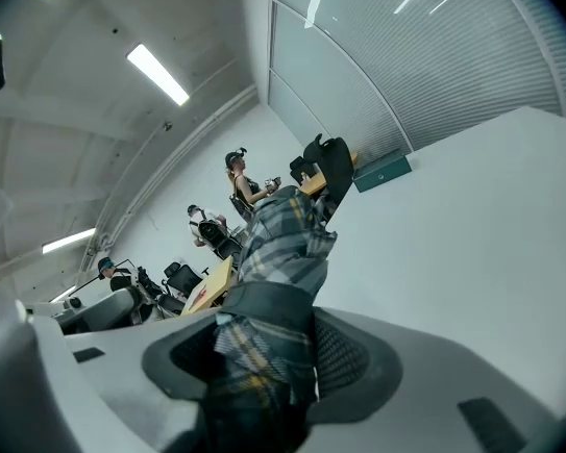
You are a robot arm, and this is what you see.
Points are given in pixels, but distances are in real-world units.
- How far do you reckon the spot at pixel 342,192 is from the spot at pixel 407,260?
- Roughly 93cm.
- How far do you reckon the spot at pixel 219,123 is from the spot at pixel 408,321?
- Roughly 366cm.
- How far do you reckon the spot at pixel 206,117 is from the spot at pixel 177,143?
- Roughly 81cm.
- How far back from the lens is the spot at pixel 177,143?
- Close to 262cm.
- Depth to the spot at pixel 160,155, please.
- Somewhere near 257cm.
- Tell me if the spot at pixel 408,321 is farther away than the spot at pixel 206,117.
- No
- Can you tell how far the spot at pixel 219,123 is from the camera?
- Roughly 269cm.
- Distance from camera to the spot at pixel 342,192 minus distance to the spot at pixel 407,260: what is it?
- It's 85cm deeper.
